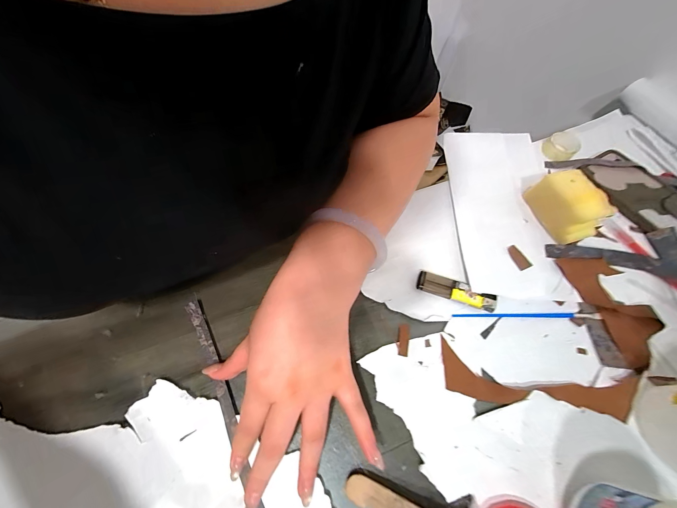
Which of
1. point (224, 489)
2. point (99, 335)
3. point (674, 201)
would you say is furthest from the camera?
point (674, 201)

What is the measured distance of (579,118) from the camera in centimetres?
52.9

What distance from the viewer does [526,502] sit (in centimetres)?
22.9

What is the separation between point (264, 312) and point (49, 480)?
222 millimetres

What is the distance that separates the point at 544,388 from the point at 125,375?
0.393 metres

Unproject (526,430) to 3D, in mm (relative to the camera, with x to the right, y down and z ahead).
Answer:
(164, 155, 252)

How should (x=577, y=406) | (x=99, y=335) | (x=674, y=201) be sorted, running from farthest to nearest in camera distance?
1. (x=674, y=201)
2. (x=99, y=335)
3. (x=577, y=406)

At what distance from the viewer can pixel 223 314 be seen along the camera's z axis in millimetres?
306

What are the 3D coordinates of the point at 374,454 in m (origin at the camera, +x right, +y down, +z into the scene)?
(0.028, 0.152, 0.218)

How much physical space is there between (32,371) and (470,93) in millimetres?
1082

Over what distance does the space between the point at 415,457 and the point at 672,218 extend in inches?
15.67

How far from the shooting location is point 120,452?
24.1 centimetres

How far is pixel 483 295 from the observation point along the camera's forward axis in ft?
0.981

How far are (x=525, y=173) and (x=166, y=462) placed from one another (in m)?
0.504

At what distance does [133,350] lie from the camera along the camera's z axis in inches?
11.18

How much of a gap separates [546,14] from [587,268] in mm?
805

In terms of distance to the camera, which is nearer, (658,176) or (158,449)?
(158,449)

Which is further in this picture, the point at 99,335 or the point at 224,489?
the point at 99,335

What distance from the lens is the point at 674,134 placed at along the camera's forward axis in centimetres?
38.7

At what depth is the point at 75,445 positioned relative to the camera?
0.242 metres

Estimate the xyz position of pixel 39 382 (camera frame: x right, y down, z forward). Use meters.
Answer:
(-0.278, 0.119, 0.267)

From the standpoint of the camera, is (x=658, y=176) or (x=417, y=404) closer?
(x=417, y=404)

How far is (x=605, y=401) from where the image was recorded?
260 millimetres
